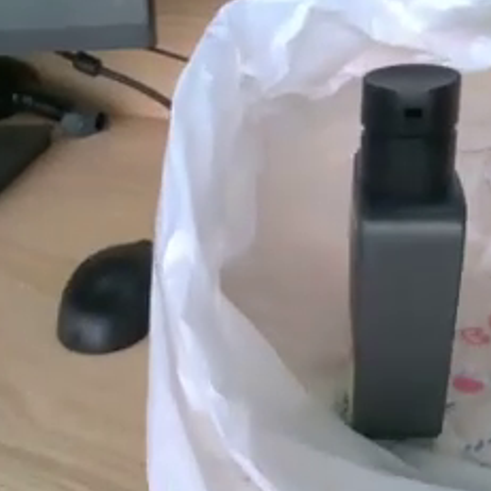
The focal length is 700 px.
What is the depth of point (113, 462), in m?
0.29
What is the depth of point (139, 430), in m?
0.30
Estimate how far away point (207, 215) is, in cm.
24.9
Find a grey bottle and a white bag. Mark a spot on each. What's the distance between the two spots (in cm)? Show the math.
Grey bottle: pixel (404, 251), depth ≈ 23.6 cm
White bag: pixel (251, 358), depth ≈ 24.6 cm
Offset across the image ≈ 6.3 cm
Depth offset = 24.6 - 23.6 = 1.0 cm
Total distance = sqrt(offset across the image^2 + depth offset^2) = sqrt(6.3^2 + 1.0^2) = 6.4 cm
